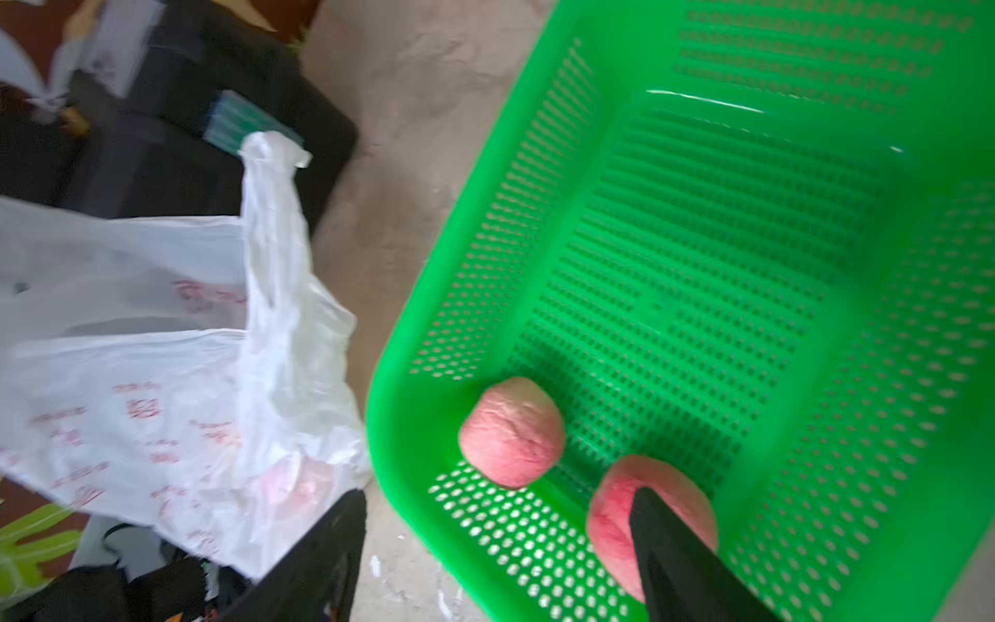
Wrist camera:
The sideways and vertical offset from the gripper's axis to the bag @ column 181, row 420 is 26 centimeters left and 12 centimeters down.
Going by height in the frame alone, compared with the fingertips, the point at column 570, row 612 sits lower.
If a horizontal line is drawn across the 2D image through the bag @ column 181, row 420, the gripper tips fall below it.
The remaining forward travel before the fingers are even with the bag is 16 centimeters.
